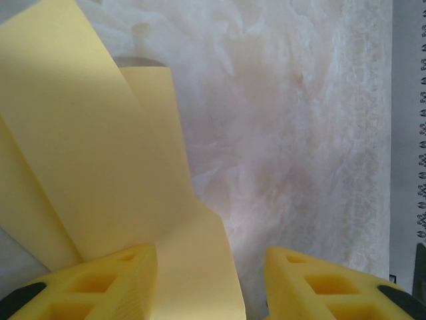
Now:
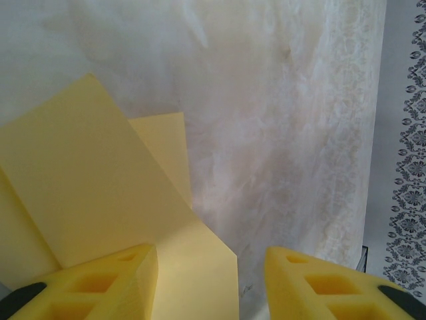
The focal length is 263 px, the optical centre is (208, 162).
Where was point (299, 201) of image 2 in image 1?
[319, 217]
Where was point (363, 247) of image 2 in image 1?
[391, 275]
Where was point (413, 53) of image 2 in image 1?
[423, 79]
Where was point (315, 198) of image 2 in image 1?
[334, 216]
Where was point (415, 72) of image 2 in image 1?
out of view
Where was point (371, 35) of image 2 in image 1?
[380, 64]
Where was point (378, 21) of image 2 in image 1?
[385, 51]
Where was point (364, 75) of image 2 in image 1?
[375, 100]
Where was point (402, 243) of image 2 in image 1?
out of view
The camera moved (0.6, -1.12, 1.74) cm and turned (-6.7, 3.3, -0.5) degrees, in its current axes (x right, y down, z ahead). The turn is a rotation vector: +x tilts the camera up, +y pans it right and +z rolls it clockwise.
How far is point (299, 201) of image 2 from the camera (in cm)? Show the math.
In image 1: (319, 217)
Lens distortion: small
Corrected for the turn = (319, 217) rotated by (6.7, -3.3, 0.5) degrees = (299, 186)
Shift in y = 186 - 201 = -15 px
Pixels from centre = 186 - 162 = 24 px
Depth = (focal length × move down - pixels from centre × move ahead) / shift = (263 × (-1.12) - 24 × 1.74) / (-15) = (-294.56 - 41.76) / (-15) = -336.32 / (-15) = 22.4 cm
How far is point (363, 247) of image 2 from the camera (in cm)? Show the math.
In image 1: (391, 275)
Lens distortion: small
Corrected for the turn = (391, 275) rotated by (6.7, -3.3, 0.5) degrees = (362, 238)
Shift in y = 238 - 247 = -9 px, too small to triangulate
Depth ≈ 57.6 cm
